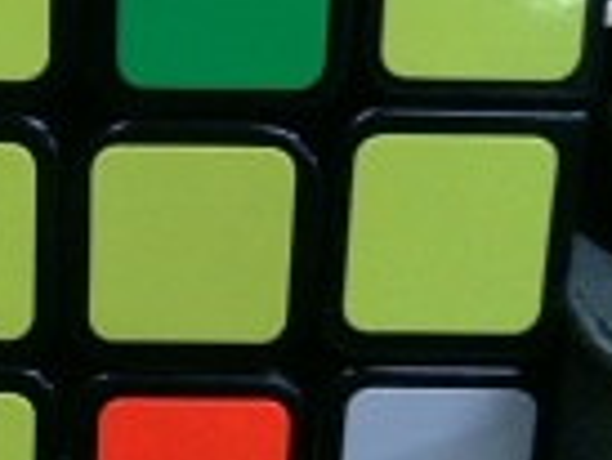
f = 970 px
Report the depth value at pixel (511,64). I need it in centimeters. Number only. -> 8.2
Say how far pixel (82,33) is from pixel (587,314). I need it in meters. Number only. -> 0.046
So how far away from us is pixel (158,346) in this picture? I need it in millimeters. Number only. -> 80
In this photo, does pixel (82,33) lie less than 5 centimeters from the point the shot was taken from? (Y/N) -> N.
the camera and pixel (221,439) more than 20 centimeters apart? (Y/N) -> N.
